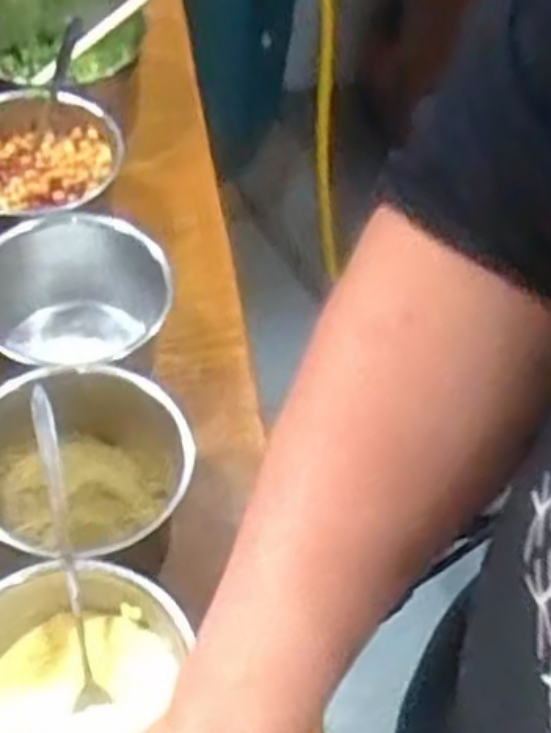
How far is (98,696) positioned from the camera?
55.2 centimetres

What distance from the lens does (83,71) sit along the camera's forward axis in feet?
2.916

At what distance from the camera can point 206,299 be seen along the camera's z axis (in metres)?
0.784

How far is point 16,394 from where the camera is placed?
2.102 ft

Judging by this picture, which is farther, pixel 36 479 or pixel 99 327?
pixel 99 327

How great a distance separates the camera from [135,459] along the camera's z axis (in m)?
0.660

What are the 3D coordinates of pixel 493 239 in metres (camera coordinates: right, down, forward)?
(0.079, -0.046, 0.396)

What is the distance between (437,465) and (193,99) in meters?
0.583

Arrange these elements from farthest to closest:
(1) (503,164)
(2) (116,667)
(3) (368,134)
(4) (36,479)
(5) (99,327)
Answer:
(3) (368,134)
(5) (99,327)
(4) (36,479)
(2) (116,667)
(1) (503,164)

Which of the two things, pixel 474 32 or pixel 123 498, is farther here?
pixel 123 498

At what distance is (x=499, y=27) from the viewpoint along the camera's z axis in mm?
392

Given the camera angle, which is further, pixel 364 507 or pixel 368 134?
pixel 368 134

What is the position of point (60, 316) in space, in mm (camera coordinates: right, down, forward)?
(-157, -37, 756)

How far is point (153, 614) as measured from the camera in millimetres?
561

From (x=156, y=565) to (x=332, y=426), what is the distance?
28.8cm

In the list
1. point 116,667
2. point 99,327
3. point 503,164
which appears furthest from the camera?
point 99,327

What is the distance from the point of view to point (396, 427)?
399 mm

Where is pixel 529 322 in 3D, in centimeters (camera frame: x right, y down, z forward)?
(9.4, -1.6, 39.9)

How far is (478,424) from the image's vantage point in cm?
40.0

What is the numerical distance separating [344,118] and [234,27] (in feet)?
0.743

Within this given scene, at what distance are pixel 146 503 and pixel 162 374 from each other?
126mm

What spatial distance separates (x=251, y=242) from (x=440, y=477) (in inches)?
50.50

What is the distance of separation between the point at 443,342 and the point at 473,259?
0.104 feet
